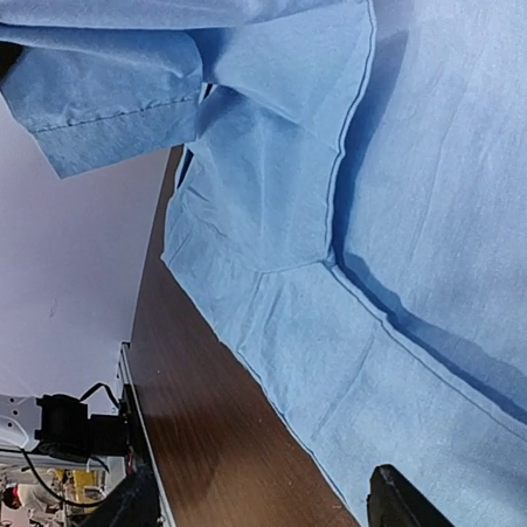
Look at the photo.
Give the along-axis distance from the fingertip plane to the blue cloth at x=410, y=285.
Around 6 centimeters to go.
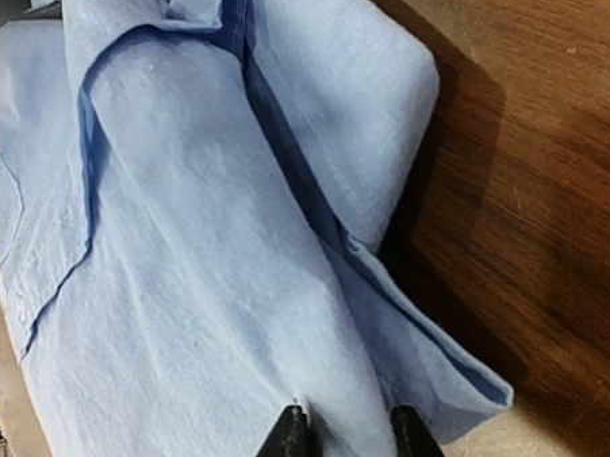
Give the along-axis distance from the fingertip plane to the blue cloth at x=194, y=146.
Around 4 centimeters to go.
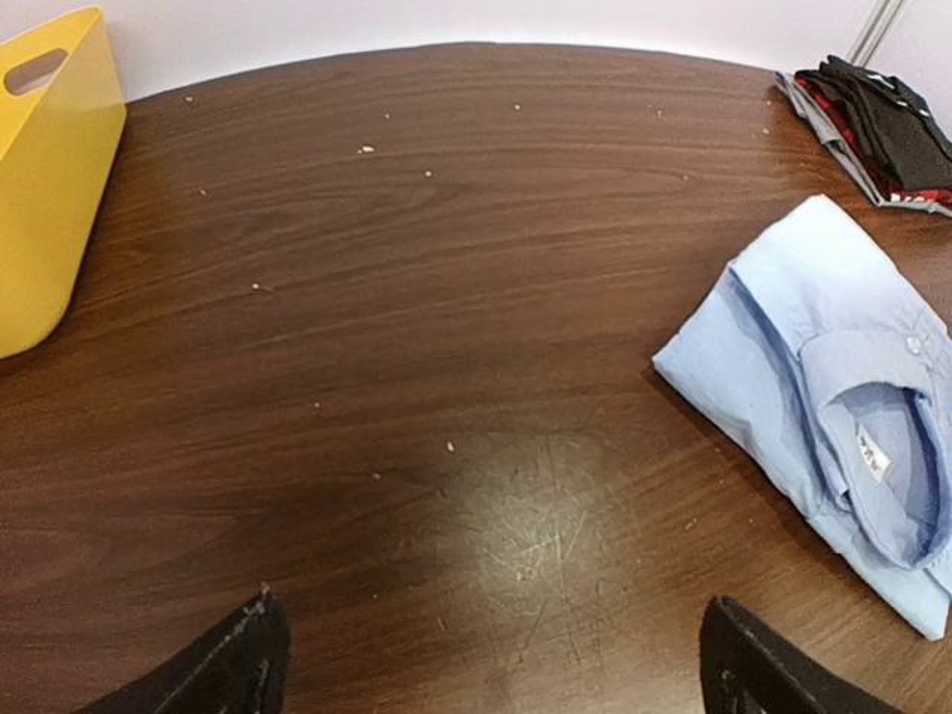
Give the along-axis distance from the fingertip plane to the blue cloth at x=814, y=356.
Around 15 centimeters to go.
